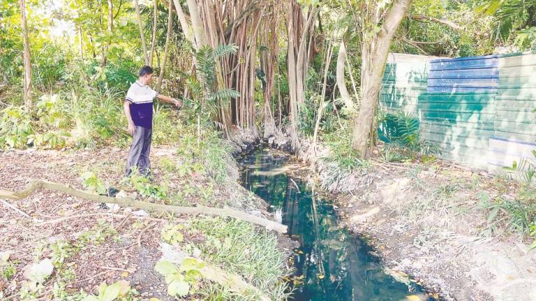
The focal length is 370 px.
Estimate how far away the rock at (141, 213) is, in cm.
323.6
